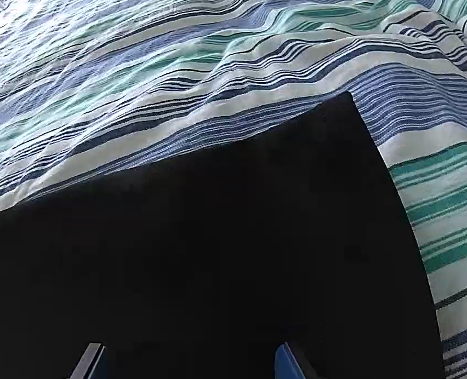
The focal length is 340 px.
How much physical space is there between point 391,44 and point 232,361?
22.4 cm

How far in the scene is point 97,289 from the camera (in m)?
0.123

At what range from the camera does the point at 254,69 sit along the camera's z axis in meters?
0.227

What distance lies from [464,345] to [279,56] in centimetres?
20.7

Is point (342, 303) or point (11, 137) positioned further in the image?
point (11, 137)

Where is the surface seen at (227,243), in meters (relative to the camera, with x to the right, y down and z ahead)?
(-0.002, 0.021, 0.127)

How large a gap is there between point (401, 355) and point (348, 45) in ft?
0.636

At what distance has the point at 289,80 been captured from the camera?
0.684 feet

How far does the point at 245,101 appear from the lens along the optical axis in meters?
0.204

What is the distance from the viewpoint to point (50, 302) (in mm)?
124

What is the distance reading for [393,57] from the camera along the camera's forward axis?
19.3 cm

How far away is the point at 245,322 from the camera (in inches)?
4.57

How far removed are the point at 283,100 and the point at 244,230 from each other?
101 millimetres

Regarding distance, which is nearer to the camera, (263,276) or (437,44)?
(263,276)

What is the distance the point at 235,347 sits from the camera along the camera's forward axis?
0.112 m

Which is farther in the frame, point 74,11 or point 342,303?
point 74,11

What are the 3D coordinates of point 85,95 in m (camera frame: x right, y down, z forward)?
(-0.126, -0.089, 0.272)

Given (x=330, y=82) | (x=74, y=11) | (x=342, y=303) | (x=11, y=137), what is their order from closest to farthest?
(x=342, y=303) < (x=330, y=82) < (x=11, y=137) < (x=74, y=11)

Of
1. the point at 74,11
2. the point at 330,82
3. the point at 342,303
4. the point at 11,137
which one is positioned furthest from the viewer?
the point at 74,11

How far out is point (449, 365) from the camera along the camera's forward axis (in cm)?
9.7

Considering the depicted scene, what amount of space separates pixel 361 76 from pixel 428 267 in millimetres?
121

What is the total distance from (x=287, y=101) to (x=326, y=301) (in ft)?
0.405

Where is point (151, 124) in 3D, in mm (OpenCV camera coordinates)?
(-50, -42, 208)
